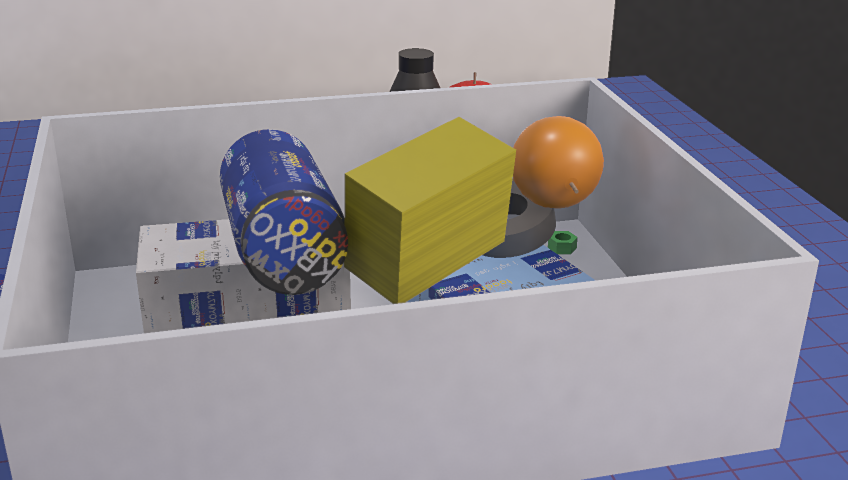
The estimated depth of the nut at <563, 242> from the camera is 77.4 cm.
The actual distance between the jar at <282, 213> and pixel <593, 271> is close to 29.8 cm.
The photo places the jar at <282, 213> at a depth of 53.5 cm.
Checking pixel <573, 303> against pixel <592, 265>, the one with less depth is pixel <573, 303>.
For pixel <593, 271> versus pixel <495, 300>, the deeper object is pixel <593, 271>.
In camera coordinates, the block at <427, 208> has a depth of 52.7 cm.
